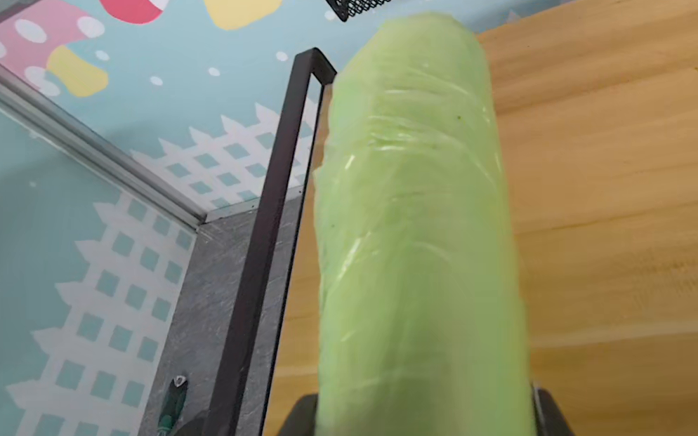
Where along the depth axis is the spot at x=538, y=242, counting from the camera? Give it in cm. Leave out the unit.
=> 16.0
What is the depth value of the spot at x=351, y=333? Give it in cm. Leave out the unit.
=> 8.8
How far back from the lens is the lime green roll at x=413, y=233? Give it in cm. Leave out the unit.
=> 9.0
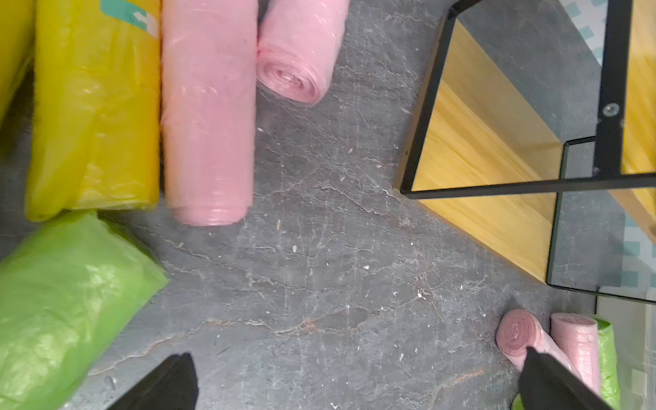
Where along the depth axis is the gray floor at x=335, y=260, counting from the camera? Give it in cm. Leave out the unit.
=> 27.8
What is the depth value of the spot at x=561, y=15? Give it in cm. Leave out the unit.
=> 51.0
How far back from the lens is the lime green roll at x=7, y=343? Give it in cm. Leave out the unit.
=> 14.3
